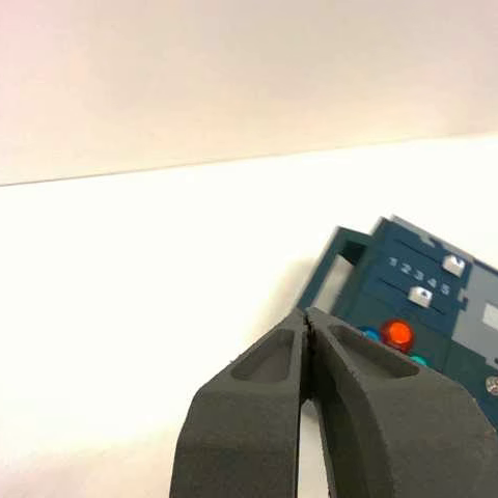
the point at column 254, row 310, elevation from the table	0.000 meters.
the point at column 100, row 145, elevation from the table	0.051 meters.
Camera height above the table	0.457 meters.
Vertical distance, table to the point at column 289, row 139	0.033 meters.
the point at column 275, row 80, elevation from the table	0.128 meters.
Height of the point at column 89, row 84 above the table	0.135 meters.
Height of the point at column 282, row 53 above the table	0.163 meters.
